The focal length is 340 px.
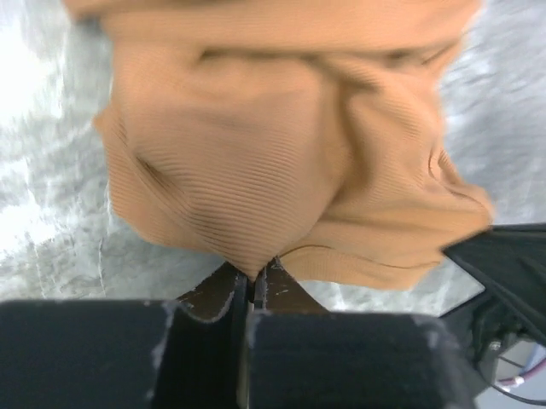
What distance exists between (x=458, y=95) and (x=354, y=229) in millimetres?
165

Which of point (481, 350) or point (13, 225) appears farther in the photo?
point (481, 350)

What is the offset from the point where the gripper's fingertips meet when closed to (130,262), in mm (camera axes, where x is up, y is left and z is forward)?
(-9, 62, 9)

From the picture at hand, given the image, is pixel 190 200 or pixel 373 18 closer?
pixel 190 200

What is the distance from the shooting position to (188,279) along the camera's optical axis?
175 mm

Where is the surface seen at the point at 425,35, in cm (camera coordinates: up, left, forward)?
(7.9, -7.1, 15.2)

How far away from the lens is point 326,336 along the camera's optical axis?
0.104ft

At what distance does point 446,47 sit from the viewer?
172 millimetres

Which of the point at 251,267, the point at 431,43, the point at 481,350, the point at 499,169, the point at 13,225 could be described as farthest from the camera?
the point at 481,350

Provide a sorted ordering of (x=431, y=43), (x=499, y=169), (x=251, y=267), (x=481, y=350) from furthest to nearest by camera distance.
(x=481, y=350), (x=499, y=169), (x=431, y=43), (x=251, y=267)

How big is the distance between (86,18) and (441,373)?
0.528ft

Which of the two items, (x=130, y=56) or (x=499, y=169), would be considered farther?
(x=499, y=169)

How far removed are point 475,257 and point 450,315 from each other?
0.167 m

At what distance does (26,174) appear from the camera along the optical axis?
0.132m

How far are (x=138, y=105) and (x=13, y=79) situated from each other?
0.169ft

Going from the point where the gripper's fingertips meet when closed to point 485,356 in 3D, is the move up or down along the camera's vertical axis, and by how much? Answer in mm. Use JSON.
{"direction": "down", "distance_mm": 133}

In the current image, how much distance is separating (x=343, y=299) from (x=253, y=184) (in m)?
0.149

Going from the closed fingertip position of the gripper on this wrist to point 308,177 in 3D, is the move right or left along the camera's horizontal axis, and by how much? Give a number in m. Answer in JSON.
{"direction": "right", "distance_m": 0.020}

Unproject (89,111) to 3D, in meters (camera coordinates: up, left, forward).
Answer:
(0.040, 0.076, 0.138)

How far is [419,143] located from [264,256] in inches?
3.25

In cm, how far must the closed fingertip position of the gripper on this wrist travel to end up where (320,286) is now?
8.9

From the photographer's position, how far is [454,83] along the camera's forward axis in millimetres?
246

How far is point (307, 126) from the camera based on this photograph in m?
0.134

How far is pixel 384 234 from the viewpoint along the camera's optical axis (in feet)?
0.527

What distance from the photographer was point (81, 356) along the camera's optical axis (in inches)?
1.20

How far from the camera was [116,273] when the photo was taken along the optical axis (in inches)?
6.16

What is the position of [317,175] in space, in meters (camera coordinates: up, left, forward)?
(0.013, -0.019, 0.138)
